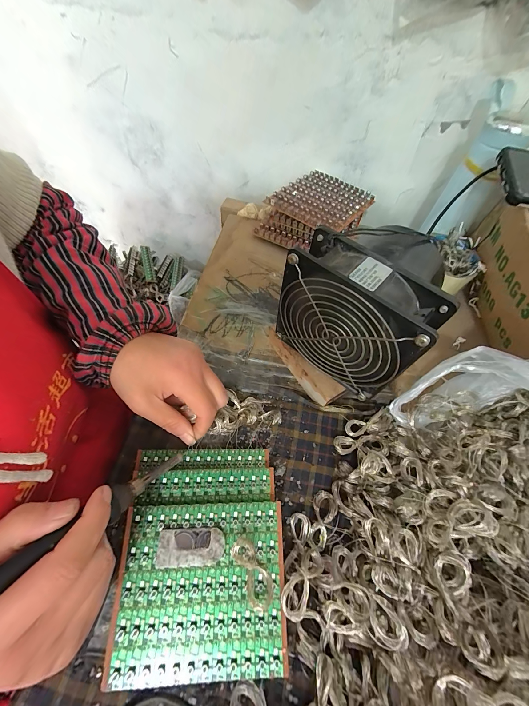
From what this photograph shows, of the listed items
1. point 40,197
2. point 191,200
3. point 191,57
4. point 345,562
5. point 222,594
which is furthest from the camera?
point 191,200

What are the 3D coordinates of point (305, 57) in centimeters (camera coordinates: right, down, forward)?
(5.5, -39.8, 35.4)

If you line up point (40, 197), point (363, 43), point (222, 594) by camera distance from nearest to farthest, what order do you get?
point (222, 594) → point (40, 197) → point (363, 43)

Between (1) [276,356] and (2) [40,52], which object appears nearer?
(1) [276,356]

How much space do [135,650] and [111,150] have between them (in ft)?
2.37

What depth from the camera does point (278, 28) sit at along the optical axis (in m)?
0.34

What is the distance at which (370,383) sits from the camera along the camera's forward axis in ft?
0.77

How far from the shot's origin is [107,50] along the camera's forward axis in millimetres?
395

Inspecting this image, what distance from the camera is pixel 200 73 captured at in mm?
392

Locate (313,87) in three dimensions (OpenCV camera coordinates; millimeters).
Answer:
(71, -384, 381)

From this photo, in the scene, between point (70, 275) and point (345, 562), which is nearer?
point (345, 562)

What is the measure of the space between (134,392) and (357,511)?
22.4 centimetres

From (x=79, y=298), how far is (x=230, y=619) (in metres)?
0.29

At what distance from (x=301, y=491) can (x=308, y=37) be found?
0.55 meters

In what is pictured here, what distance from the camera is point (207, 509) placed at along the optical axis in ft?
0.73

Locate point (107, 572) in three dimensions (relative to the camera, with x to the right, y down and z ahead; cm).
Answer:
(-10.3, 14.4, 17.5)

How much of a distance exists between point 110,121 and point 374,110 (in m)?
0.45

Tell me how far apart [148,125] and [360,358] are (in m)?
0.56

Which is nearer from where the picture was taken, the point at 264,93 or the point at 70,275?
the point at 70,275

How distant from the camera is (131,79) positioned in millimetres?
419

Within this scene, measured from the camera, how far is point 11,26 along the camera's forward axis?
391mm

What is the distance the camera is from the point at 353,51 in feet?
1.12

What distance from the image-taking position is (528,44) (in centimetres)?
28.7
